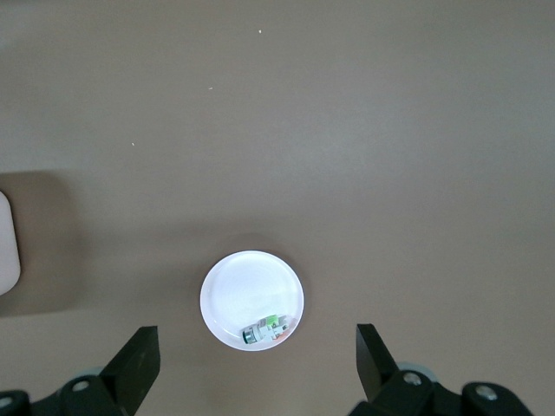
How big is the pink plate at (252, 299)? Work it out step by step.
Actual span ≈ 18.4 cm
Opposite edges: (199, 301), (303, 301)
Span in pixels = 303 - 199 = 104 px
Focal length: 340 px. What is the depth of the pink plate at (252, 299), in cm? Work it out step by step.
Distance = focal length · actual span / span in pixels = 340 · 18.4 / 104 = 60.2 cm
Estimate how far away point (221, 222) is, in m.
0.596
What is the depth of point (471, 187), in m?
0.595
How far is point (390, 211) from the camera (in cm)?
59.7
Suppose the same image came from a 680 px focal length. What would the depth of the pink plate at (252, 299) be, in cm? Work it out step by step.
Distance = focal length · actual span / span in pixels = 680 · 18.4 / 104 = 120.3 cm
